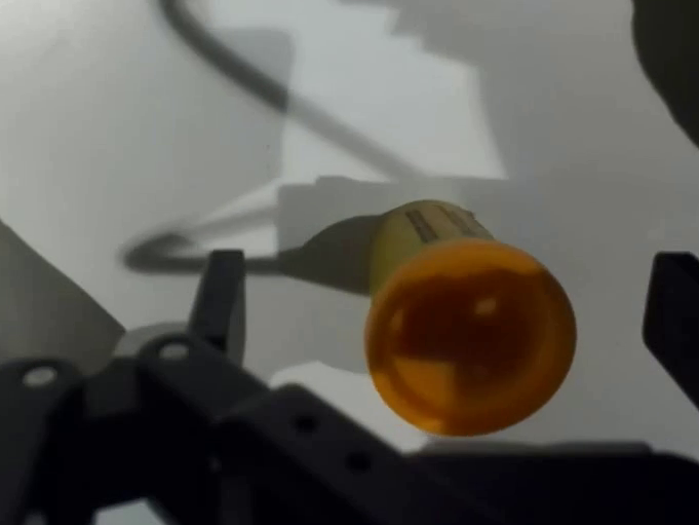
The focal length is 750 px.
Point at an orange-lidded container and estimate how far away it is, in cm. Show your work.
Position in the image: (470, 335)
Opposite edges: (369, 313), (575, 326)
Size in the image = sqrt((575 - 369)^2 + (326 - 313)^2) = 206 px
True size: about 4.8 cm
Depth = focal length * true size / size in the image = 750 * 4.8 / 206 = 17.5 cm
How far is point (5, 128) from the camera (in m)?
0.22
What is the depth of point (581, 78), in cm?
21.8
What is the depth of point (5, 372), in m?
0.11
